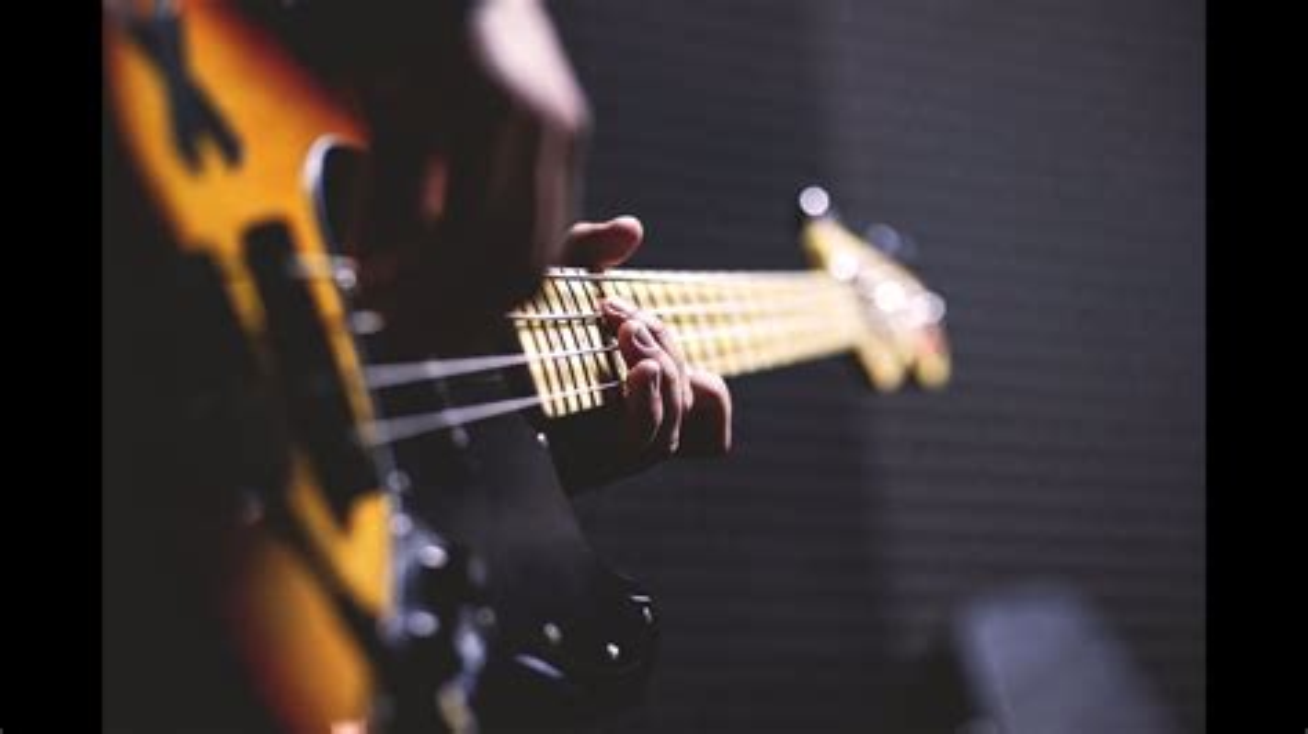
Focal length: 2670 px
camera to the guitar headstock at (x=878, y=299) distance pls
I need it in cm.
152.7 cm.
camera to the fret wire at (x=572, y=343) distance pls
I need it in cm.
113.5 cm.
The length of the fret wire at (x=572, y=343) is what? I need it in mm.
55 mm.
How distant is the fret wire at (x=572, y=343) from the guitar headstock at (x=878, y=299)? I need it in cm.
42.5 cm.
